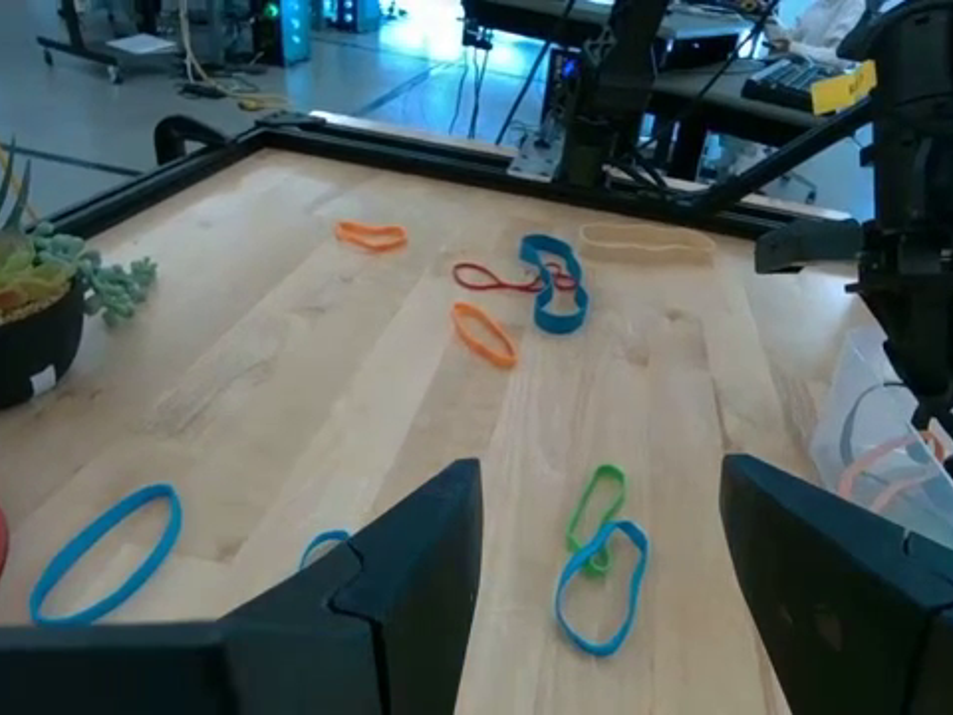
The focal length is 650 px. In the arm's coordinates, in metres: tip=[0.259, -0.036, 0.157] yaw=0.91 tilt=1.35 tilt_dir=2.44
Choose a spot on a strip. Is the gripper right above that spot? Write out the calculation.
Strip: pixel (151, 493)
Going straight down, the gripper lands: below the picture
Offset right in the picture ≈ -0.162 m
Offset up in the picture ≈ 0.134 m
Picture right, in the arm's axes = (cos(yaw), sin(yaw)) = (cos(0.91), sin(0.91)) = (0.614, 0.790)
Picture up, in the arm's axes = (-sin(yaw), cos(yaw)) = (-0.790, 0.614)
Move = offset right × picture right + offset up × picture up = -0.162 × (0.614, 0.790) + 0.134 × (-0.790, 0.614) = (-0.205, -0.046) m
Target = tip + move = (0.259, -0.036) + (-0.205, -0.046) = (0.054, -0.082) m
Distance to move = √((-0.205)² + (-0.046)²) = 0.210 m
Lined up (within 0.02 m)? 0.210 ≥ 0.02, so no
